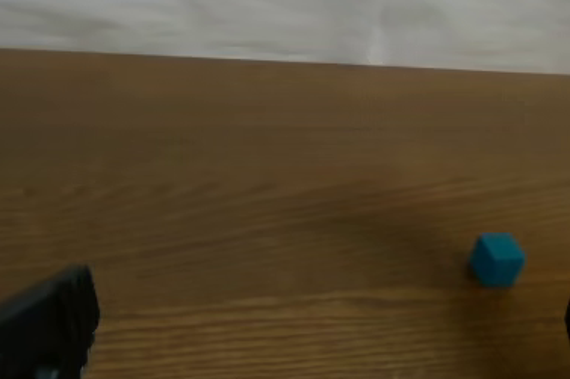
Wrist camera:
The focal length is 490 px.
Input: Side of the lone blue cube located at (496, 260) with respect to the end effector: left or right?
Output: right
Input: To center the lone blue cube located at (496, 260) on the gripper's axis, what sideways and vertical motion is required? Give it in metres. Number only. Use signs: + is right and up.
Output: [0.107, -0.169]
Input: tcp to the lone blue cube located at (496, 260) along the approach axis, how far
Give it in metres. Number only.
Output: 0.200
